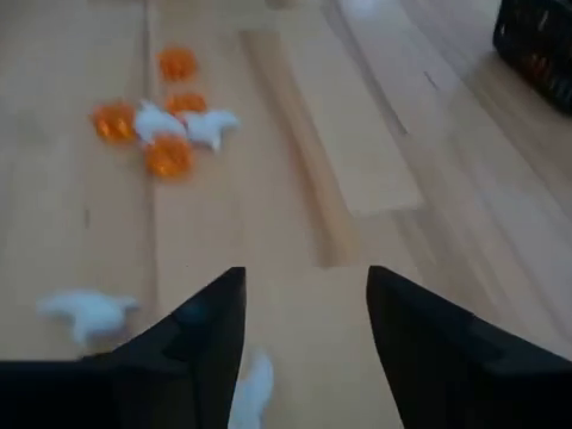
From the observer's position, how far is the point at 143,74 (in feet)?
0.807

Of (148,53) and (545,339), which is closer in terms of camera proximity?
(545,339)

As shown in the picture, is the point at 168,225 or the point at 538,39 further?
the point at 538,39

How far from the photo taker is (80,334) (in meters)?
0.143

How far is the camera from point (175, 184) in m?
0.194

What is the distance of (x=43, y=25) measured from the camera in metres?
0.270

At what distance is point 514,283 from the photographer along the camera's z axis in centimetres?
17.8

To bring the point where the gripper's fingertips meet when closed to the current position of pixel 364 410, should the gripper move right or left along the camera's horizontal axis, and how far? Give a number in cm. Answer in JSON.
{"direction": "right", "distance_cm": 2.3}

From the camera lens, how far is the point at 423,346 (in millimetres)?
75

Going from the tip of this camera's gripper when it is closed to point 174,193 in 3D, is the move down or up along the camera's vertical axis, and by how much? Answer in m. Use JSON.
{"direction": "up", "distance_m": 0.029}

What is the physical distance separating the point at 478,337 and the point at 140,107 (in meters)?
0.212

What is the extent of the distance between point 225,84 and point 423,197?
13.9 cm

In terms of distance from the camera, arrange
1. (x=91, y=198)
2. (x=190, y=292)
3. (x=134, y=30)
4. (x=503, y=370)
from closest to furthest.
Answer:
(x=503, y=370) < (x=190, y=292) < (x=91, y=198) < (x=134, y=30)

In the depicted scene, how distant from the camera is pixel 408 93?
25.7cm

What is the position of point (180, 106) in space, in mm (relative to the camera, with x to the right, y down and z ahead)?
(-61, -62, 219)

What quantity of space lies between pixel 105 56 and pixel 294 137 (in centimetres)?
14.4

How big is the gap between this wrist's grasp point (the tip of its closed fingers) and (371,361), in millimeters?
62

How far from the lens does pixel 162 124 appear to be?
0.205 metres

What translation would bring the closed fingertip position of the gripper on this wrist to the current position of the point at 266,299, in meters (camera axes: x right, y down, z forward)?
(-0.014, 0.016, 0.053)

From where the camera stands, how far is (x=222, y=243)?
17.6cm

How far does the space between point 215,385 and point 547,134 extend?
25.8 centimetres

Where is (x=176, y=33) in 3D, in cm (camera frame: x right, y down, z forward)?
(-7.9, -13.1, 27.8)

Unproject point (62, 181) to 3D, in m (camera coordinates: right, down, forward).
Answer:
(-0.112, -0.016, 0.189)

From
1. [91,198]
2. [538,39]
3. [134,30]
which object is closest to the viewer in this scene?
[91,198]

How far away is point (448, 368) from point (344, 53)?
25.6 cm

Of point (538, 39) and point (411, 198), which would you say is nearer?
point (411, 198)

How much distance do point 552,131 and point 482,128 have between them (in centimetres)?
4.5
